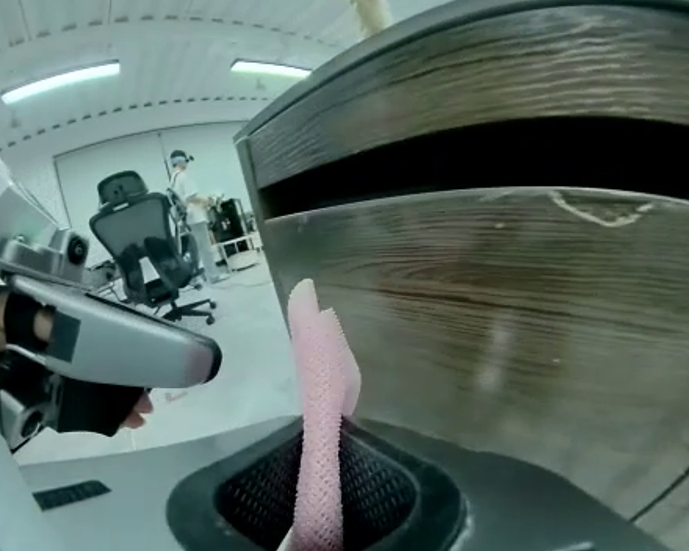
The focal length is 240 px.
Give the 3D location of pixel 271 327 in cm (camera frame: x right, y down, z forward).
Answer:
(-46.1, 33.1, 143.1)

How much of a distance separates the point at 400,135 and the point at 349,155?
1.38 inches

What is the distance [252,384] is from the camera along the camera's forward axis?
940mm

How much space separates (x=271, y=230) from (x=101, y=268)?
164.23 inches

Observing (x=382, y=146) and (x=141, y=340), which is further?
(x=382, y=146)

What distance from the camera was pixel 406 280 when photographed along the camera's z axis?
0.491 ft

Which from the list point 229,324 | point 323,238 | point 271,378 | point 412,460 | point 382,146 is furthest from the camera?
point 229,324

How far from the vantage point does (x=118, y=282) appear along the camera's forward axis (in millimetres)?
2617

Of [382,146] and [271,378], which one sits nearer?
[382,146]

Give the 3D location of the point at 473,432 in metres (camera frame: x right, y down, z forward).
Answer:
(0.103, 0.118, 0.150)

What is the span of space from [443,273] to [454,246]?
1.7 centimetres

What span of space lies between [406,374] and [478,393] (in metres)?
0.056

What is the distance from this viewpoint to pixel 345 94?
5.04 inches

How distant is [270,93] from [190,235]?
3.834 meters

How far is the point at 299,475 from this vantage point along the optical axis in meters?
0.074

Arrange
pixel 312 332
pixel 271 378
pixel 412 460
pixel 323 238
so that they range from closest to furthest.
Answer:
pixel 412 460
pixel 312 332
pixel 323 238
pixel 271 378

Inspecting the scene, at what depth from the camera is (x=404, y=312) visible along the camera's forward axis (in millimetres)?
158

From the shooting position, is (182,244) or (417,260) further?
(182,244)

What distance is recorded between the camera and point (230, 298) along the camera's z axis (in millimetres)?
2123

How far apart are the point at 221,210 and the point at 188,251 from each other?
7.487 feet

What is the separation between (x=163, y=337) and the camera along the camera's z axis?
82 millimetres

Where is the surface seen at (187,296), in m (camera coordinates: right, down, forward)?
(-1.541, 0.183, 2.034)

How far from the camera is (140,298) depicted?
1.242 m
